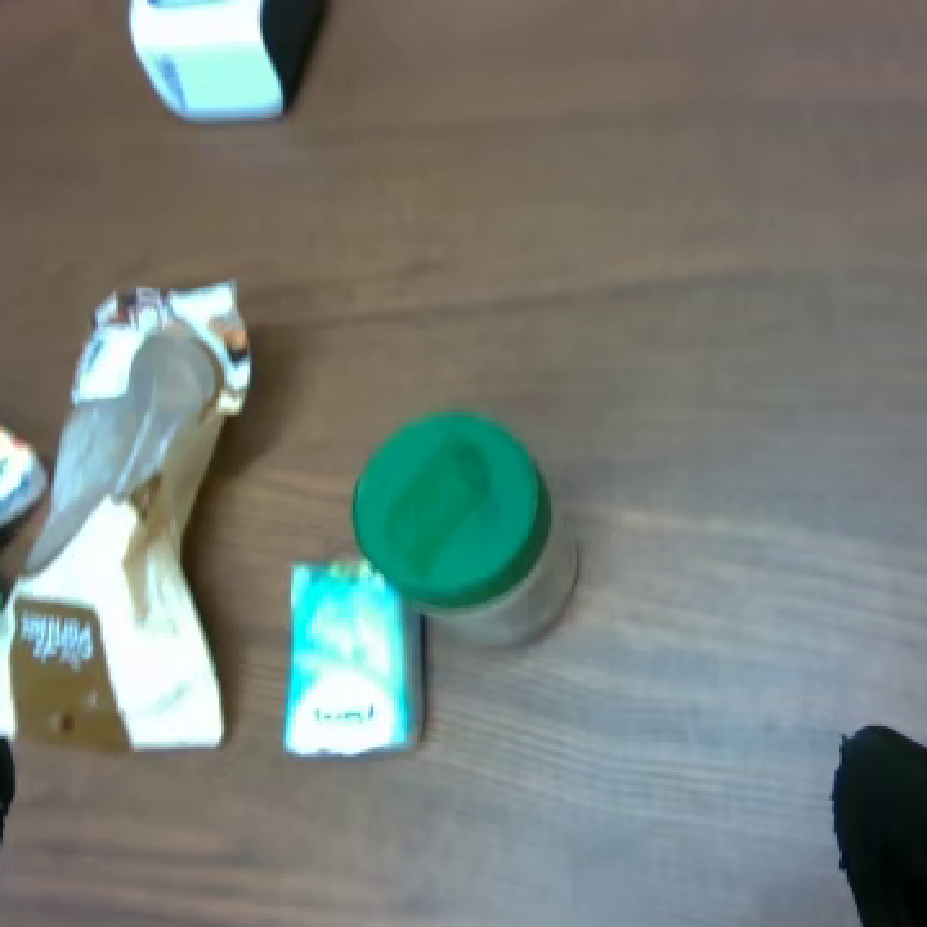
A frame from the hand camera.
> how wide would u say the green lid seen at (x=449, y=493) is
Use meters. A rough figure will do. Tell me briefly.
The green lid seen at (x=449, y=493): about 0.07 meters.
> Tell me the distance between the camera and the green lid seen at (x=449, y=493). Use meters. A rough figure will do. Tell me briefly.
Somewhere near 0.28 meters.
